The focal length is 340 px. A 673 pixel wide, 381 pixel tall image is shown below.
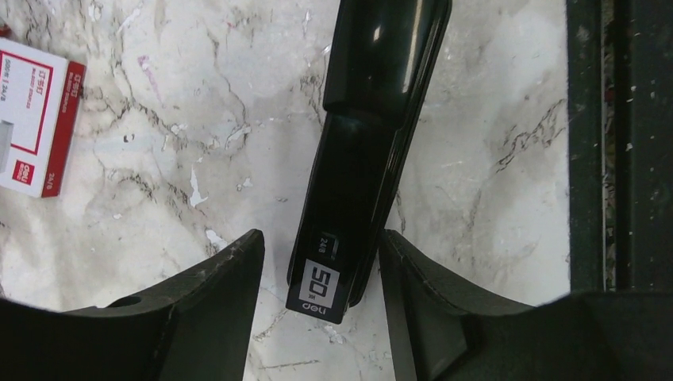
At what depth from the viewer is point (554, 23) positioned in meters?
0.147

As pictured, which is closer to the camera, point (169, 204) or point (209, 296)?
point (209, 296)

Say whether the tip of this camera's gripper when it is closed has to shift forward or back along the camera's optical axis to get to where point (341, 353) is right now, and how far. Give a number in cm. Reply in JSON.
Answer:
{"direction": "forward", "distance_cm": 2.4}

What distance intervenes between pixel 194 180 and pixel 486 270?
147 mm

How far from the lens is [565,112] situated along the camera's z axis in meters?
0.151

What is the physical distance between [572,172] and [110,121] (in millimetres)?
222

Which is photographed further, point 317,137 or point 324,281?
point 317,137

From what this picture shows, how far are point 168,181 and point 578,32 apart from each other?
0.658ft

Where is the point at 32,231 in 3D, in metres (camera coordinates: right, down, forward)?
(-0.163, 0.019, 0.180)

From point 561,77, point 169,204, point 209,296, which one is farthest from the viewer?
point 169,204

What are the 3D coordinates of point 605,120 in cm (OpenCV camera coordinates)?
(11.8, -3.3, 15.1)

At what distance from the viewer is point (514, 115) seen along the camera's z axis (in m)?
0.153

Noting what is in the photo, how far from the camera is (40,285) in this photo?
18.3 cm

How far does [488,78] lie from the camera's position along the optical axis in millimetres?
152

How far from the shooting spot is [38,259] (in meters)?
0.181

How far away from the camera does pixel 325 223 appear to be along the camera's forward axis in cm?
12.1

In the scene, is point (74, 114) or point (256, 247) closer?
point (256, 247)

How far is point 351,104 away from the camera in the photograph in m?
0.102

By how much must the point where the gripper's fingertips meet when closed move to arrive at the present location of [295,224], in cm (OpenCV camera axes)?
(-1.4, -0.4, 1.8)

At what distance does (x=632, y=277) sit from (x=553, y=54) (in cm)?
10.9

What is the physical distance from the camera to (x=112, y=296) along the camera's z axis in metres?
0.180

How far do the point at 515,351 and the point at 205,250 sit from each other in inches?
6.14

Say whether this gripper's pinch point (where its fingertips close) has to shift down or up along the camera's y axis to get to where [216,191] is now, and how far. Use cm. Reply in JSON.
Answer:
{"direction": "up", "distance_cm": 2.0}

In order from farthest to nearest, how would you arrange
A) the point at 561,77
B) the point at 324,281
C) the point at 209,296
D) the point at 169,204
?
the point at 169,204
the point at 561,77
the point at 324,281
the point at 209,296

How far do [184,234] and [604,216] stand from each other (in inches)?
7.91

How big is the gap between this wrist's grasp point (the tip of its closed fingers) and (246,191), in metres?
0.047

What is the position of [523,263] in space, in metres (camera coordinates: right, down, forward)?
(0.086, 0.032, 0.160)
